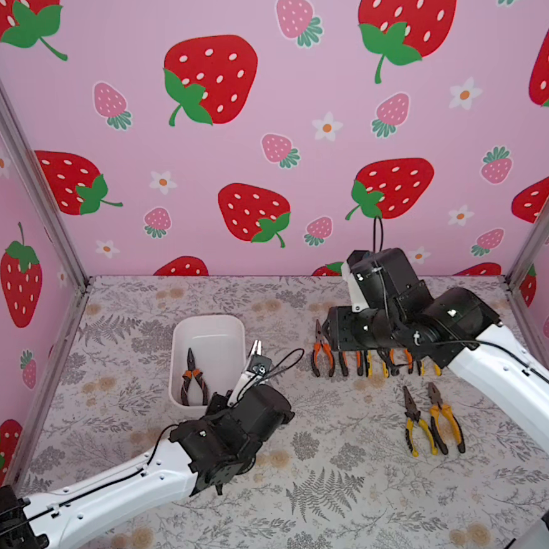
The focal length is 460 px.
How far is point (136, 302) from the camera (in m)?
1.188
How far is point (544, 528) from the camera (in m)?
0.496
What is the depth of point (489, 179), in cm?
105.1
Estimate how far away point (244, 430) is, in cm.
60.1
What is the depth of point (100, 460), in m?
0.916
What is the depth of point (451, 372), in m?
0.510
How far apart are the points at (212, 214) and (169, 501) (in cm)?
75.8
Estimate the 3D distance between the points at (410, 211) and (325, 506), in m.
0.712
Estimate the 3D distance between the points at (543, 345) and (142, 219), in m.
1.055
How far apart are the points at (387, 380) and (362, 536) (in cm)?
34.5
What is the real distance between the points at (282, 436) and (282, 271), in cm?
46.4
